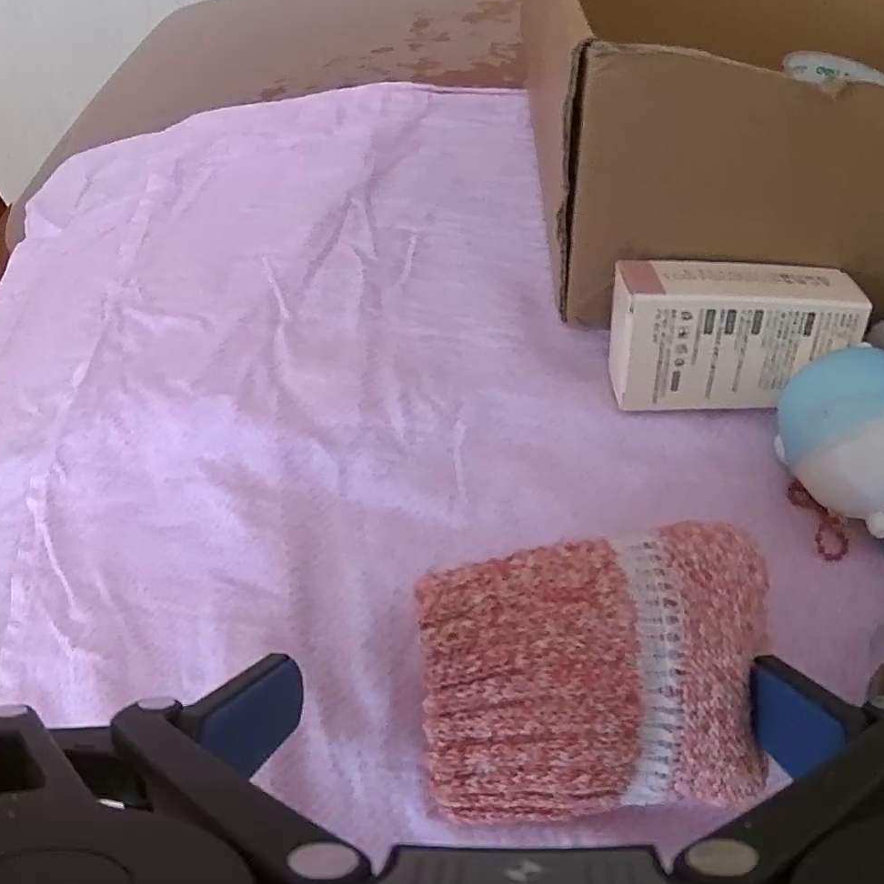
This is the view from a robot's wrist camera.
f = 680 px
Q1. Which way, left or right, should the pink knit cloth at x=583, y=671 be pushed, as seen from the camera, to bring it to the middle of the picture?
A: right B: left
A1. B: left

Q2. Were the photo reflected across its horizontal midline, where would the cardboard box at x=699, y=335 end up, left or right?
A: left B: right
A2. B: right

